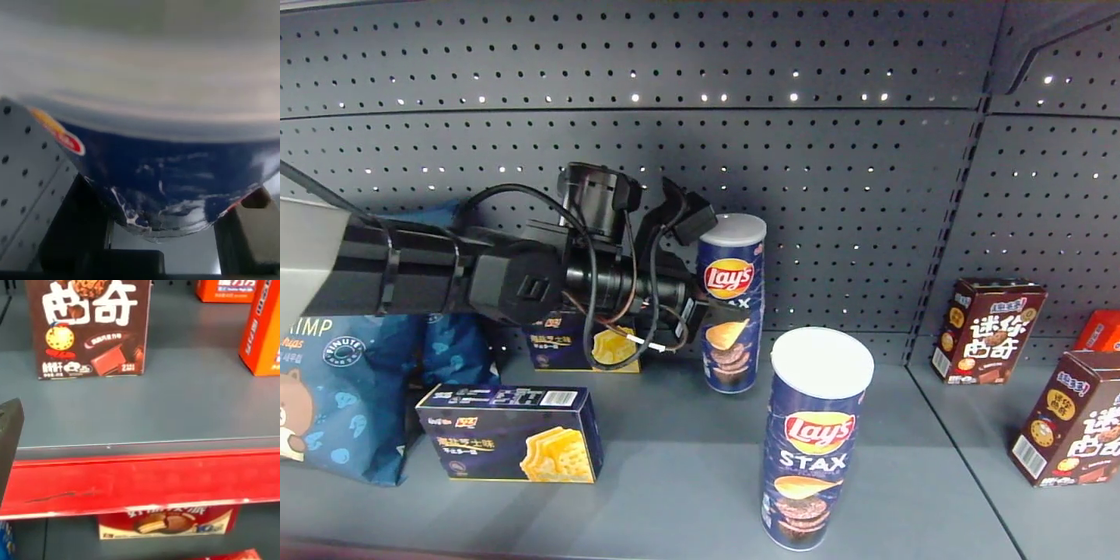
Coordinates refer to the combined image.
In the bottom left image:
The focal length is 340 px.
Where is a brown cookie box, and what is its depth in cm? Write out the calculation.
Location: (87, 302)
Edges: (30, 307), (148, 307)
Size in pixels = 148 - 30 = 118 px
Actual size ≈ 9.4 cm
Depth = focal length × actual size / size in pixels = 340 × 9.4 / 118 = 27.1 cm
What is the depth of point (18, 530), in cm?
65.3
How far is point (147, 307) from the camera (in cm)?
27.7
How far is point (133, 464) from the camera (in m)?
0.236
